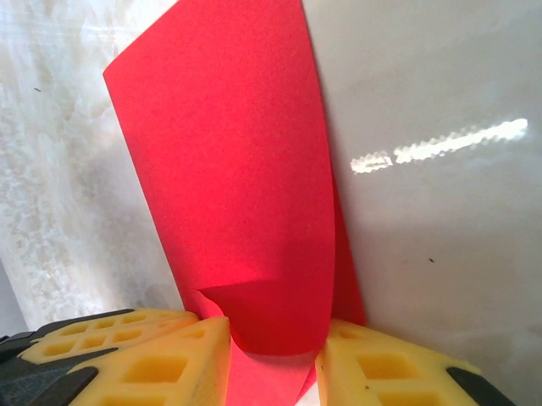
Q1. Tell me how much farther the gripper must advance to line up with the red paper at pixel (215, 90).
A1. 3.4 centimetres.

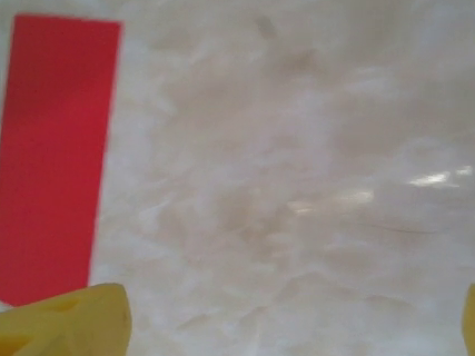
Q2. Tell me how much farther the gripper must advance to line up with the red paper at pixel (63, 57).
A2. 19.5 centimetres.

